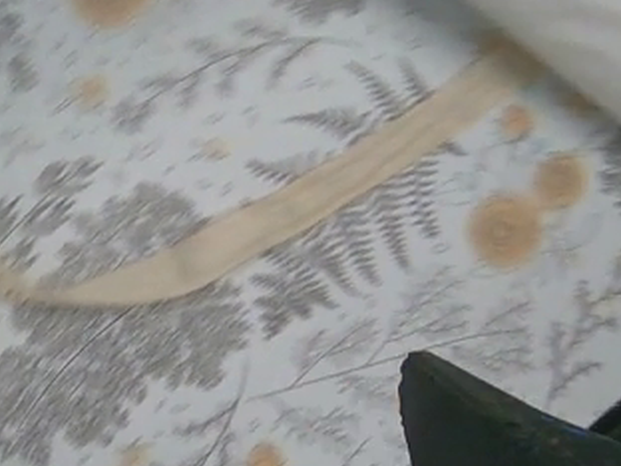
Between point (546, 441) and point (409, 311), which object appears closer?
point (546, 441)

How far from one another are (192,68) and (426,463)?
0.941 ft

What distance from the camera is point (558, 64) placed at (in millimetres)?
409

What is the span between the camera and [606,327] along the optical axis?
1.468ft

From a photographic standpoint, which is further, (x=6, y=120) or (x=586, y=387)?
(x=586, y=387)

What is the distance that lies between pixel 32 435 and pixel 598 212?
1.040ft

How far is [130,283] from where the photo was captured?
37.4cm

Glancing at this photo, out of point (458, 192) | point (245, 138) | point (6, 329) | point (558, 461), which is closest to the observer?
point (558, 461)

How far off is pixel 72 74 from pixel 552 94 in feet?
0.821

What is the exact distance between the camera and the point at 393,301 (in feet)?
1.356

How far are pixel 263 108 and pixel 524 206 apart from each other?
0.486 ft

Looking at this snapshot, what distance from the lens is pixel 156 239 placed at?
0.379 meters

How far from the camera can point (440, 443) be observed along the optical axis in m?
0.131

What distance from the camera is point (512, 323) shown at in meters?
0.432

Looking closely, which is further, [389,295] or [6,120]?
[389,295]

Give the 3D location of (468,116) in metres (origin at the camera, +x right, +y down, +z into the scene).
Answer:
(0.080, -0.060, 0.427)

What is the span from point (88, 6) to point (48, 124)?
0.199 feet

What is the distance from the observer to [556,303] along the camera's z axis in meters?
0.439

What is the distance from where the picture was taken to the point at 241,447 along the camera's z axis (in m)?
0.389

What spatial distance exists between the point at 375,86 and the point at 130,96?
4.92 inches

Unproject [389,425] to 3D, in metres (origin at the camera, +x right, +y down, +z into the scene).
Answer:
(0.040, 0.099, 0.411)

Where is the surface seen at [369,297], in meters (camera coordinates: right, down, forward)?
(0.029, 0.033, 0.410)

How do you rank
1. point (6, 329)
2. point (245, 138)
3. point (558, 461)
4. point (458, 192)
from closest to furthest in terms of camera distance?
point (558, 461) → point (6, 329) → point (245, 138) → point (458, 192)
